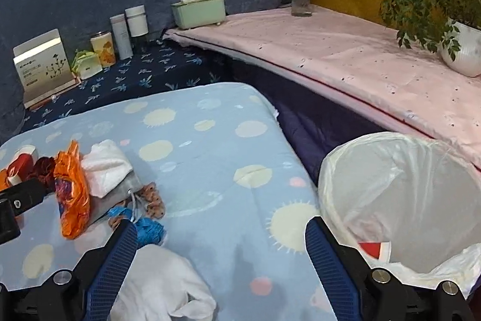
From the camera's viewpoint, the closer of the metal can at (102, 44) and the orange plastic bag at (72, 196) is the orange plastic bag.
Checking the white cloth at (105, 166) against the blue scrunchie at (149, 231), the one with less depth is the blue scrunchie.
